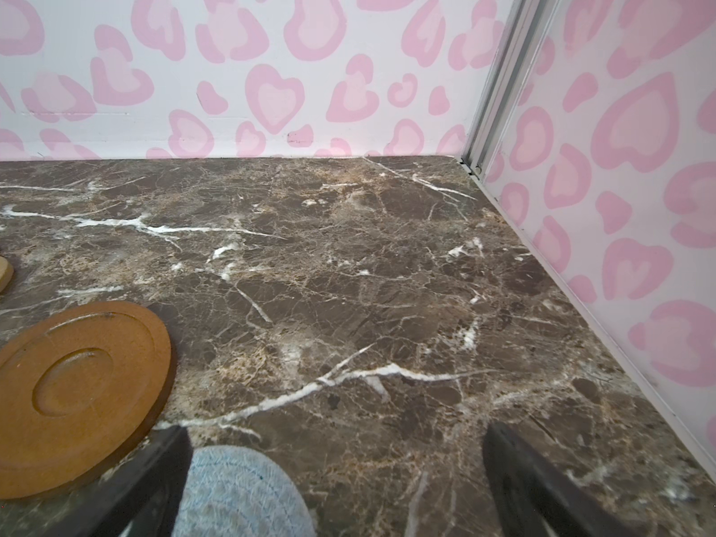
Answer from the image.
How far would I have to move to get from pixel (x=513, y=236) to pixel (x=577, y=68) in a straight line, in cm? 18.1 cm
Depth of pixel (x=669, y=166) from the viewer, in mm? 267 mm
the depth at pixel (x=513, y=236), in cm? 32.2 cm
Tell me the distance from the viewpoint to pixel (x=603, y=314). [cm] 32.2 cm
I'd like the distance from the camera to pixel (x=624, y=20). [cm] 29.3 cm
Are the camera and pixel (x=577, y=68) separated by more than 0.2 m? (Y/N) Y
